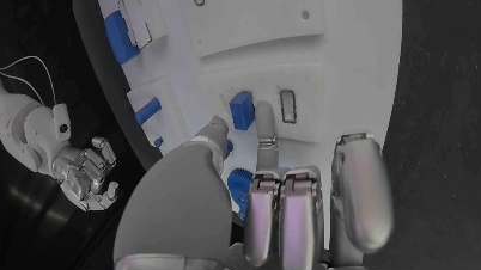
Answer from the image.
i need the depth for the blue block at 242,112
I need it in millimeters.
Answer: Approximately 121 mm.
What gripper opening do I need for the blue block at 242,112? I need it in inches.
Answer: Approximately 0.8 in.
